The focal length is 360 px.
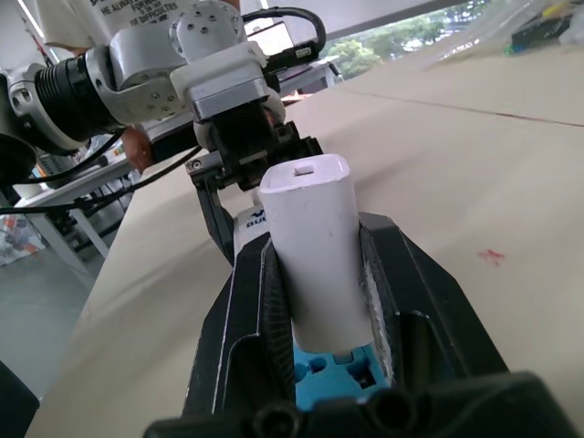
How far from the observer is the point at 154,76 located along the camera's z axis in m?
0.237

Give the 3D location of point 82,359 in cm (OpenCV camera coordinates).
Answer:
(-13.2, 9.1, 23.0)

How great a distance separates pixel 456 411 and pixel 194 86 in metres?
0.163

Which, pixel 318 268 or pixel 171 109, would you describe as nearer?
pixel 318 268

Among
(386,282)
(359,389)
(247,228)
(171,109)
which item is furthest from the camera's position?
(171,109)

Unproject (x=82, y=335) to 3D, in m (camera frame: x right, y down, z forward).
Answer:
(-0.146, 0.084, 0.255)

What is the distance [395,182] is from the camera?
266mm

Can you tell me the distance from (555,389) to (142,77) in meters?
0.264

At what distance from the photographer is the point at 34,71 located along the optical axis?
251 mm

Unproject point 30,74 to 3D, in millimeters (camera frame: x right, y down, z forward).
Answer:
(-179, -100, 249)

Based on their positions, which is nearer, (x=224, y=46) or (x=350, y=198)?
(x=350, y=198)

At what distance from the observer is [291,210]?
8.1cm

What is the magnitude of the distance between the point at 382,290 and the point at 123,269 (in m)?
0.309

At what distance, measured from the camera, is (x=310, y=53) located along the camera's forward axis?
0.182 m

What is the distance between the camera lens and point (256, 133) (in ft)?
0.682

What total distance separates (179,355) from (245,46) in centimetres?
16.4

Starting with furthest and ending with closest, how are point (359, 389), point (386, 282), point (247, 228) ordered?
point (247, 228), point (359, 389), point (386, 282)

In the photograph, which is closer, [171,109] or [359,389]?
[359,389]

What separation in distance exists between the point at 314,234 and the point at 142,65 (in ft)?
0.673

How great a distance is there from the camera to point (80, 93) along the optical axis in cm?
24.8

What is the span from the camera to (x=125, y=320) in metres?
0.251

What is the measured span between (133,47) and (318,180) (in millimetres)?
207

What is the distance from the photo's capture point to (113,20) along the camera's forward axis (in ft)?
0.779
